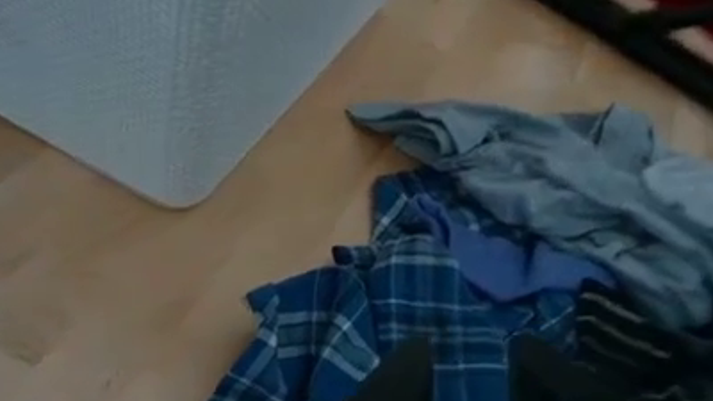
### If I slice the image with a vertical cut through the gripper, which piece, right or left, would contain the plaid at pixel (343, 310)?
left

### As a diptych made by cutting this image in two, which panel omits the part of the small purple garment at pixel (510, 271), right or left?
left

